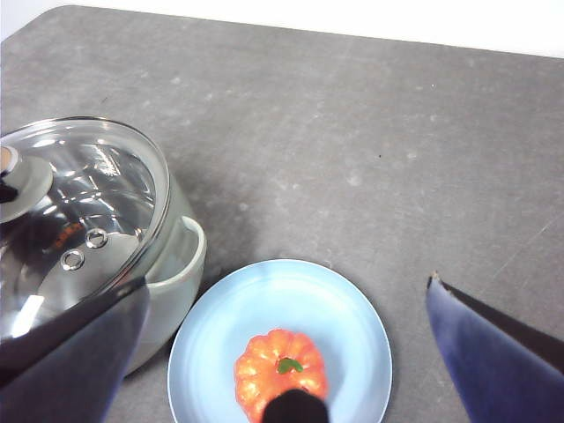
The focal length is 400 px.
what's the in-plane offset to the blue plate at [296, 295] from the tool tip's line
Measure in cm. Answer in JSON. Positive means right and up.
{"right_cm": 0.8, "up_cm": -15.9}
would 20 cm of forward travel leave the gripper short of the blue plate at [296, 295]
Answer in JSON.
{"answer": true}
